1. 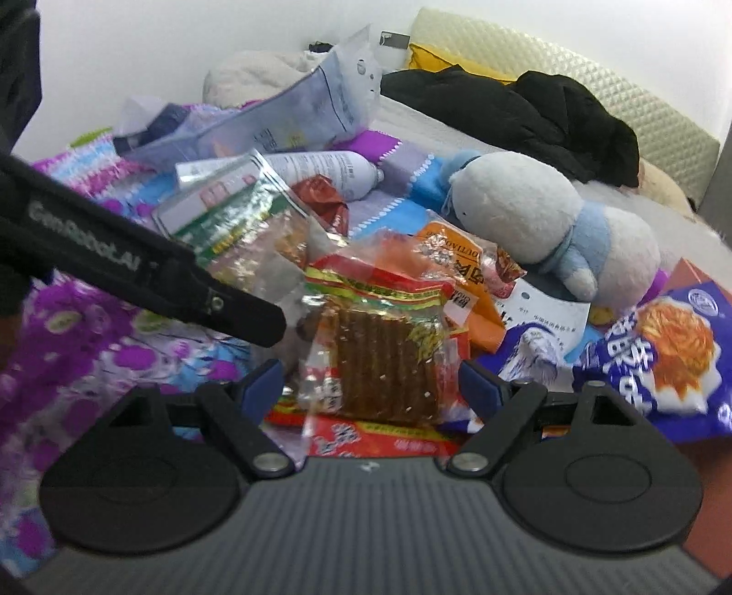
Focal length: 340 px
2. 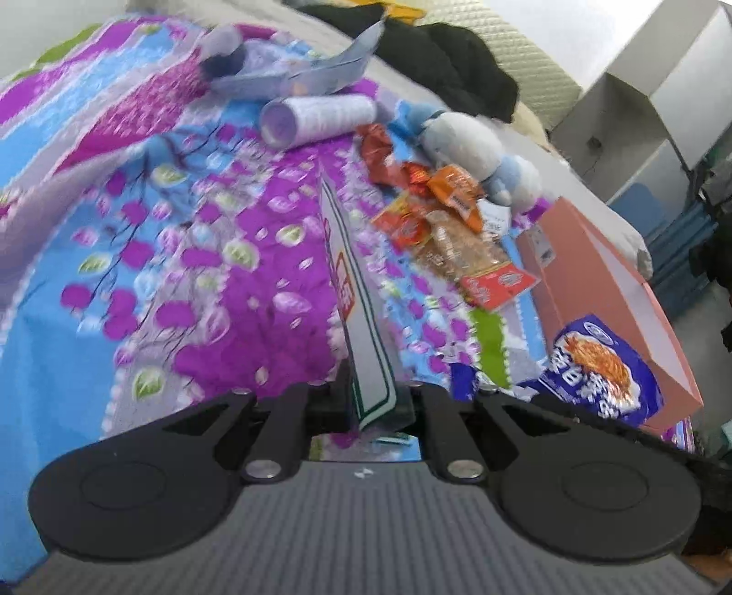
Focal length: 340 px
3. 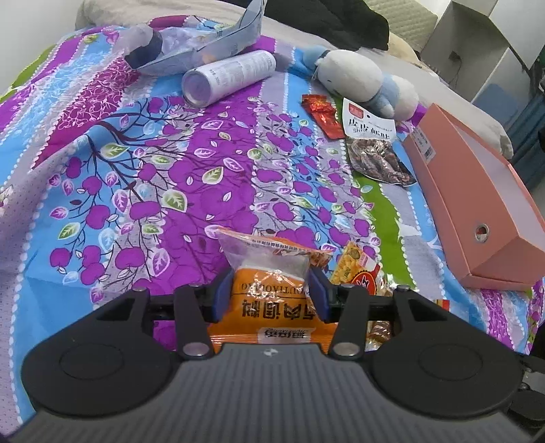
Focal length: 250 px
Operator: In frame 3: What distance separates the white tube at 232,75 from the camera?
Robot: around 32.6 centimeters
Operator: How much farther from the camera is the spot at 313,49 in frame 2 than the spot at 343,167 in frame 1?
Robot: 15.5 centimeters
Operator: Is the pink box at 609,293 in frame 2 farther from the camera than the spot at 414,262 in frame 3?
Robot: yep
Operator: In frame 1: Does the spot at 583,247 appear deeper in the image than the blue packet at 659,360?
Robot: yep
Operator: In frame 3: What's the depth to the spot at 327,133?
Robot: around 37.1 centimeters
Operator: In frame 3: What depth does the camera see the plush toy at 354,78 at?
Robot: around 40.7 centimeters
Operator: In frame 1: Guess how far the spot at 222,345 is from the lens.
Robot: around 18.3 centimeters
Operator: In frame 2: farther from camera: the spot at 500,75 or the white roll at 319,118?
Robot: the spot at 500,75
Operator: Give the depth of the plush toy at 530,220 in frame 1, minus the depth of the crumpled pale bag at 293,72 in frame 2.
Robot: -4.9 centimeters
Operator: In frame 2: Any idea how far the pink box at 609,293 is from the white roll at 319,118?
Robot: around 37.8 centimeters
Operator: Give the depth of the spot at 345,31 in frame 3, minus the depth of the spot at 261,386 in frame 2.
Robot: 48.1 centimeters
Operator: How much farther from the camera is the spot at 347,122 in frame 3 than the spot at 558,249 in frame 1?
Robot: 13.3 centimeters
